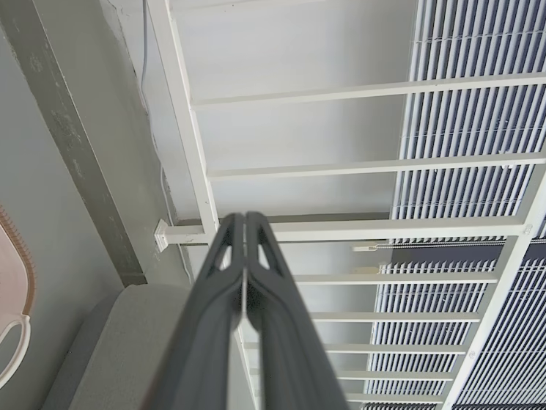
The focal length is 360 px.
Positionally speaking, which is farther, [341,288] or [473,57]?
[341,288]

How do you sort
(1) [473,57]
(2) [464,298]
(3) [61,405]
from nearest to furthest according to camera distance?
(3) [61,405] < (1) [473,57] < (2) [464,298]

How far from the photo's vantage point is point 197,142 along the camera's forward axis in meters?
0.809

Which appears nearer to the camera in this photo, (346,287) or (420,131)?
(420,131)

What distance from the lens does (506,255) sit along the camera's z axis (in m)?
0.998

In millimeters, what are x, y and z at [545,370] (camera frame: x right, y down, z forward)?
(943, 576, 1308)

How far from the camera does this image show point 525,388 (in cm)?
136.4

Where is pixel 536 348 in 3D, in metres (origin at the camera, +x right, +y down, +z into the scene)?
(0.861, 0.470, 1.242)

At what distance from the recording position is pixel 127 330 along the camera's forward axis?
630 millimetres

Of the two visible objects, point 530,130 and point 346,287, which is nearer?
point 530,130

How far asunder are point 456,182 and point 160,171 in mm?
785

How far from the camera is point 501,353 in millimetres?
1263

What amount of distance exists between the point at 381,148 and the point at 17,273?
0.945 meters

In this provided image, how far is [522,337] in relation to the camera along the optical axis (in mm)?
1218

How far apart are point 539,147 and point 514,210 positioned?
0.181 metres

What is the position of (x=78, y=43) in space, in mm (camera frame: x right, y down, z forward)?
(-373, -312, 642)

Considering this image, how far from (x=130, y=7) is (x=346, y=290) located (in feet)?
3.393

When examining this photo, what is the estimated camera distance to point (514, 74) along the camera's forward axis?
2.433 feet

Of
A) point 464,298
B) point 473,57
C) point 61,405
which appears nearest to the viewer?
point 61,405

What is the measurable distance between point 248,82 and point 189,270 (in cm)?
68.5

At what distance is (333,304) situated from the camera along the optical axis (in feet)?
4.139

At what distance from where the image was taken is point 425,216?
0.970 meters

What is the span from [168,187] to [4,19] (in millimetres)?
628
